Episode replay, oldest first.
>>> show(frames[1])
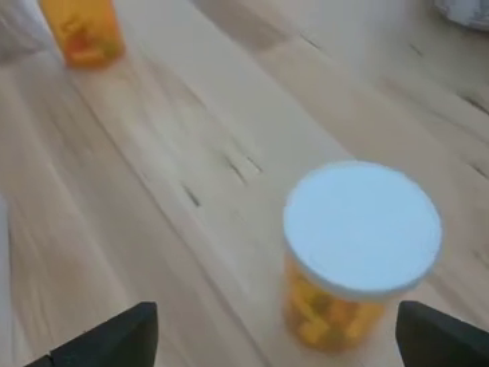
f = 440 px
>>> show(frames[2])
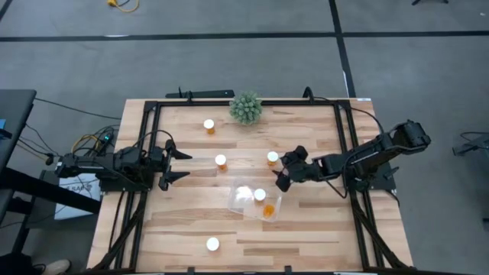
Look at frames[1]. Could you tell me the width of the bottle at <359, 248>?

0.042 m

